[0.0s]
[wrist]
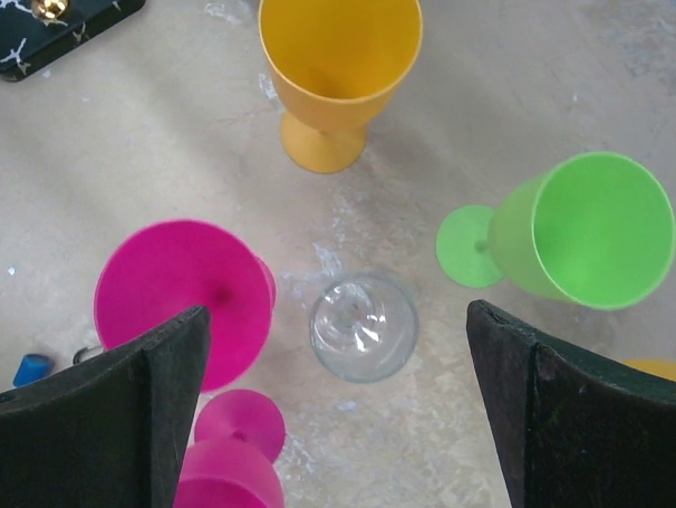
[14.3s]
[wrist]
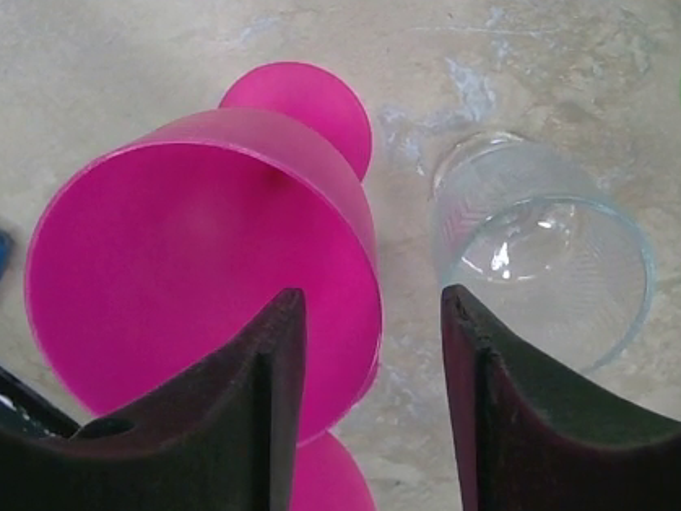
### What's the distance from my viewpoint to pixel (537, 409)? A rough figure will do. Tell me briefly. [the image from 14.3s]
Depth: 73mm.

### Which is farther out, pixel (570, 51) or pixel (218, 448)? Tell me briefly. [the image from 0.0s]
Pixel (570, 51) is the more distant one.

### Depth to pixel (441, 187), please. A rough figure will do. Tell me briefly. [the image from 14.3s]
Its depth is about 294mm.

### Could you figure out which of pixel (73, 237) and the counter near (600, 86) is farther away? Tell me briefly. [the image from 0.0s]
It's the counter near (600, 86).

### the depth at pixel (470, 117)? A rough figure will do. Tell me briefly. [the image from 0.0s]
It's roughly 400mm from the lens.

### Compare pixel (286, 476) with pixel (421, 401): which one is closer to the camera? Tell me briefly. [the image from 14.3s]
Going with pixel (286, 476).

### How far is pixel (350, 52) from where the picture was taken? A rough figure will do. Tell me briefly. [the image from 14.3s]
Approximately 282mm.

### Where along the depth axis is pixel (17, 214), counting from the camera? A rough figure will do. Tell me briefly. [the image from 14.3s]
Close to 325mm.

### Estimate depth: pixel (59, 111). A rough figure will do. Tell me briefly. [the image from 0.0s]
I'd say 363mm.

